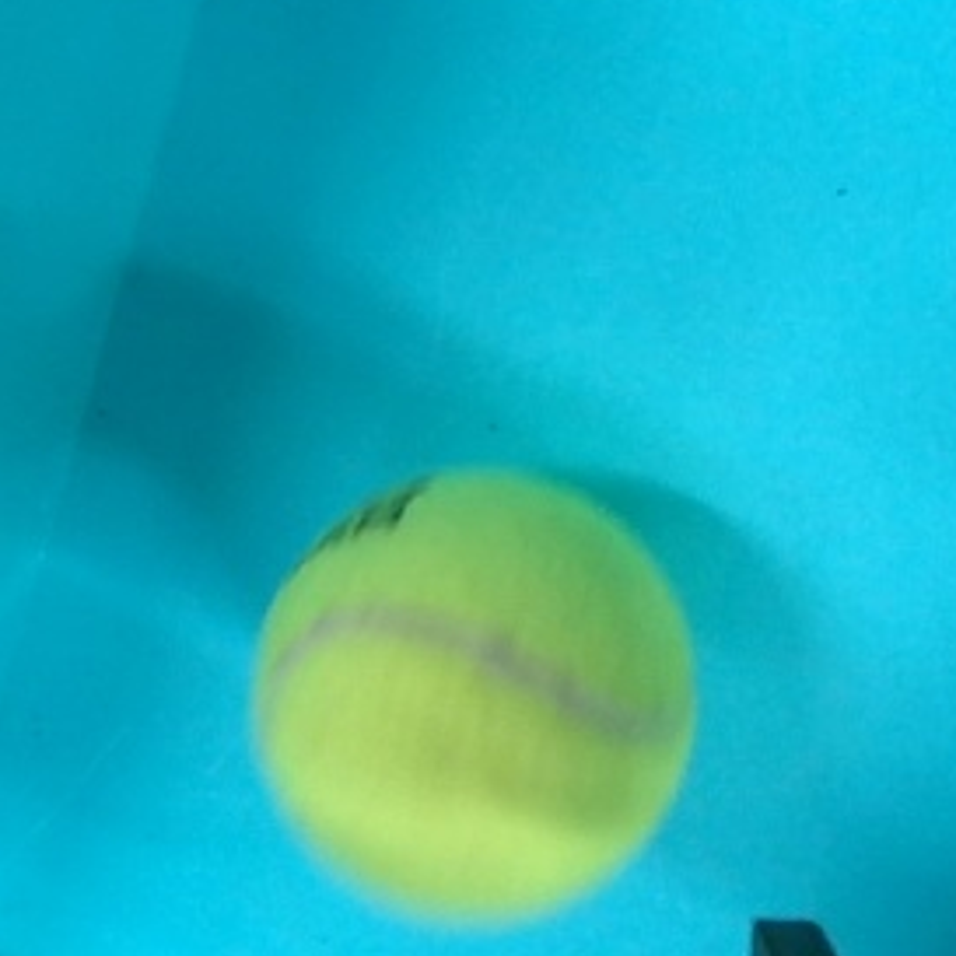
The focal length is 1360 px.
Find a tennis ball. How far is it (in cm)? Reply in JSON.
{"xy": [470, 653], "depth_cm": 19.1}
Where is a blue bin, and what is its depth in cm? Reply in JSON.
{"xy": [915, 99], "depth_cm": 19.1}
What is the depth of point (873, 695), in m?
0.226
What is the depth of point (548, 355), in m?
0.220
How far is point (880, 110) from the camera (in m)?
0.192
